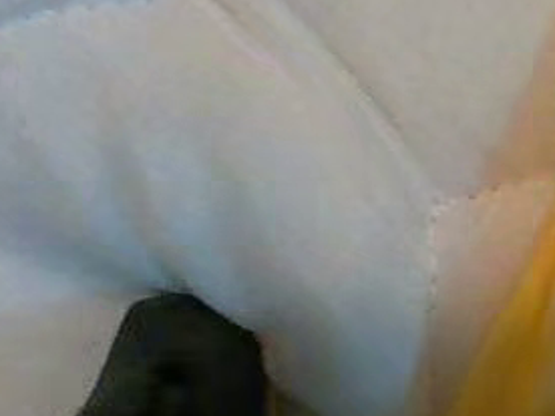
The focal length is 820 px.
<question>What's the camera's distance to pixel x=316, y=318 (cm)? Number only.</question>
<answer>8.7</answer>
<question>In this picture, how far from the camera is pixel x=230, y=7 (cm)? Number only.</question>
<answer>8.9</answer>
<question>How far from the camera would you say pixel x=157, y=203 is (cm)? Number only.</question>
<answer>8.8</answer>
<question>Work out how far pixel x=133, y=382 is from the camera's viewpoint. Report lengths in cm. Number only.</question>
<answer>7.7</answer>
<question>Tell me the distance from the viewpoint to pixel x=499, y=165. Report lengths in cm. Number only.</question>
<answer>8.6</answer>
